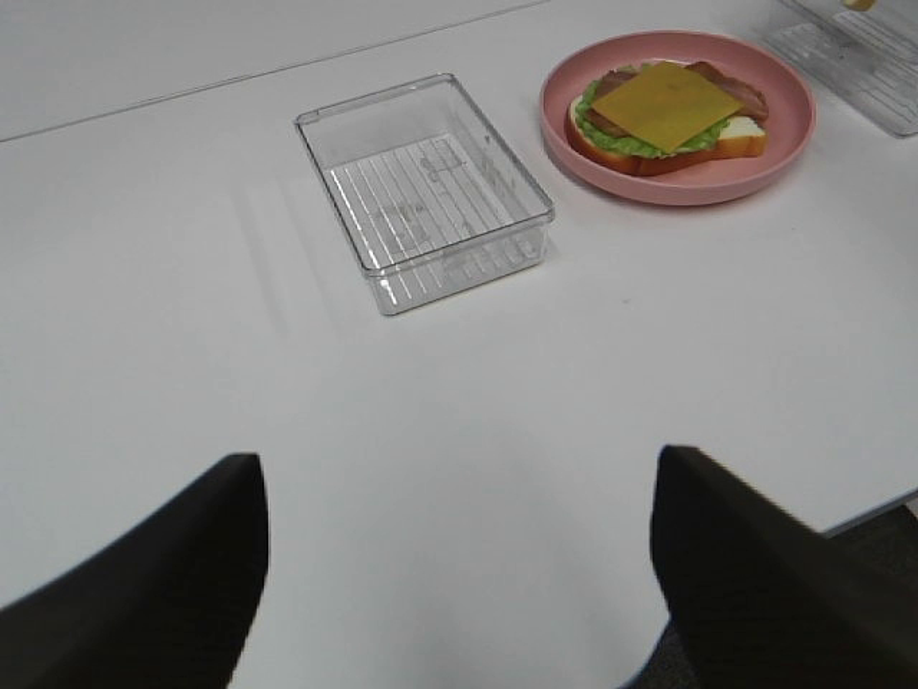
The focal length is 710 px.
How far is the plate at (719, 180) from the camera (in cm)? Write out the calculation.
True size ≈ 20.4 cm
Edge pixels: (541, 117), (815, 117)
Size in the image = 815 - 541 = 274 px
Depth = focal length · true size / size in the image = 710 · 20.4 / 274 = 52.9 cm
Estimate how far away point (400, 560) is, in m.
0.365
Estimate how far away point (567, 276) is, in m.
0.487
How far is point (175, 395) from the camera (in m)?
0.441
